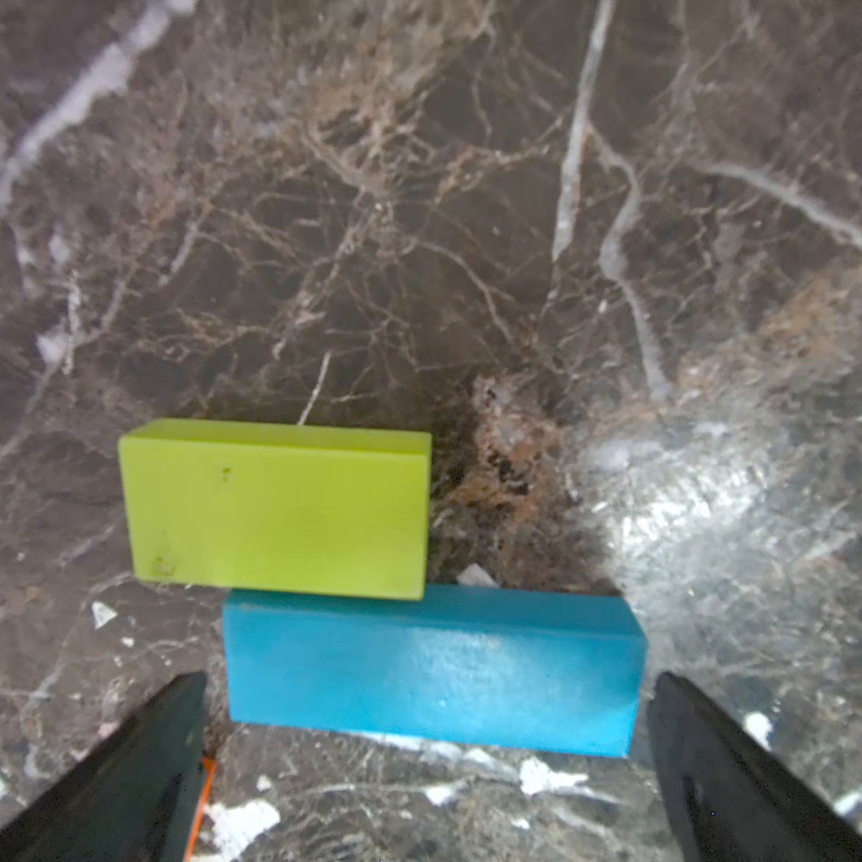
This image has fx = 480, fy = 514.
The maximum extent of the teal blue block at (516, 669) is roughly 8.9 cm.
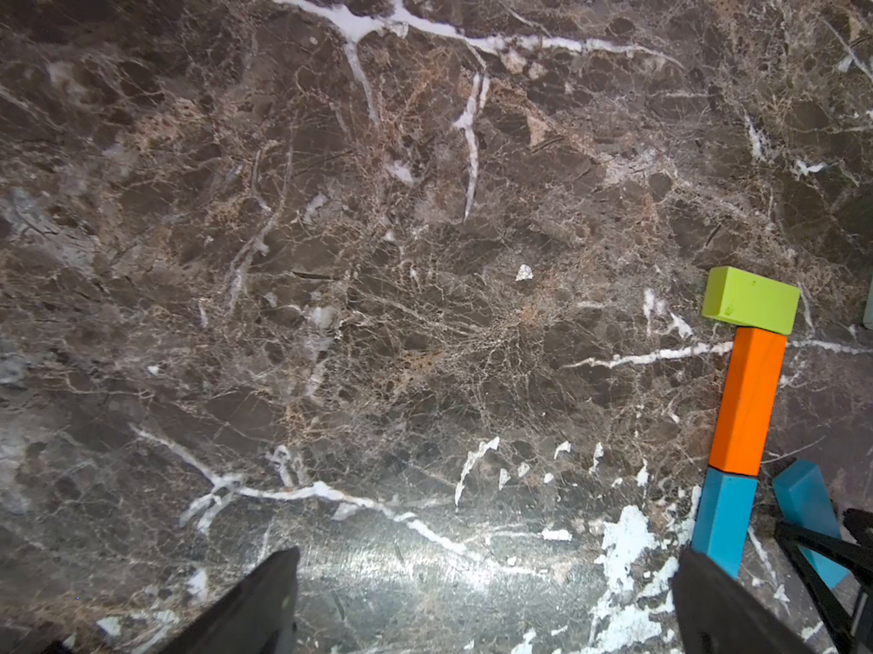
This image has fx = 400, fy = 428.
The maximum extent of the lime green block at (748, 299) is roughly 6.4 cm.
